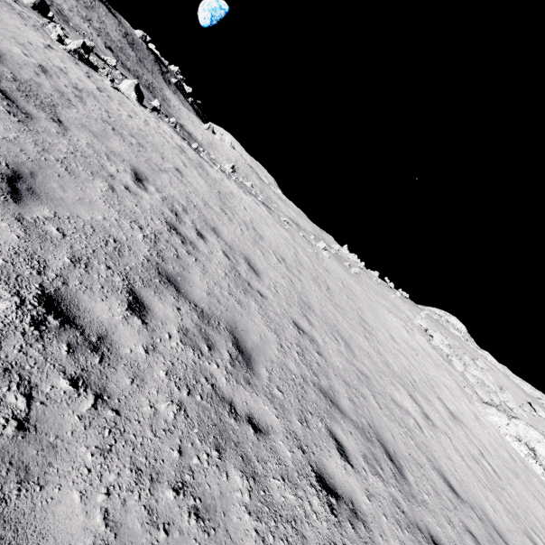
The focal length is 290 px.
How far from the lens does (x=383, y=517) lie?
4.45m

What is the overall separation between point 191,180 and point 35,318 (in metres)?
10.1

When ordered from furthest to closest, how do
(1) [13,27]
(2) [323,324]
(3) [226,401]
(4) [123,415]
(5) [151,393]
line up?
(1) [13,27] > (2) [323,324] > (3) [226,401] > (5) [151,393] > (4) [123,415]

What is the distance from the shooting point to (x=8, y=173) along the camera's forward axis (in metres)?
4.01

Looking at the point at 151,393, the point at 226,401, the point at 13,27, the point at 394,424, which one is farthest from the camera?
the point at 13,27

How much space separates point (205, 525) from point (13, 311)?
2571mm

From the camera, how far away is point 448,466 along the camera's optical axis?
8.11 meters

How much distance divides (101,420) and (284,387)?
10.7 ft

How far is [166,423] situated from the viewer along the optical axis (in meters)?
2.94

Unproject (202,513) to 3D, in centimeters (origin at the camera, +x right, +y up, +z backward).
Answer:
(-62, -214, -255)

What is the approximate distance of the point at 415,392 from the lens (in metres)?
11.0

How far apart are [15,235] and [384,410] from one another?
8629mm

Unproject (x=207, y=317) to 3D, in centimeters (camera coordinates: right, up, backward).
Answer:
(-115, -78, -504)

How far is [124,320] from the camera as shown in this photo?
3560mm

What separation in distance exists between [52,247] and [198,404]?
267cm

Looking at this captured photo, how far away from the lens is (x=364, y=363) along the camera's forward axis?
9.73m

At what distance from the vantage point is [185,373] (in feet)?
12.0

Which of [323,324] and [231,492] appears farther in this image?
[323,324]

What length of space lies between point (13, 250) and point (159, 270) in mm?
2112

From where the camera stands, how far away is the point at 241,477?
10.3 ft

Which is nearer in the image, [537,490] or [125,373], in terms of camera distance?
[125,373]

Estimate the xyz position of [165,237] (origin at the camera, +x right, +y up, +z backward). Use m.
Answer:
(-2.30, 0.75, -6.17)

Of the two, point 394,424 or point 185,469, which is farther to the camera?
point 394,424
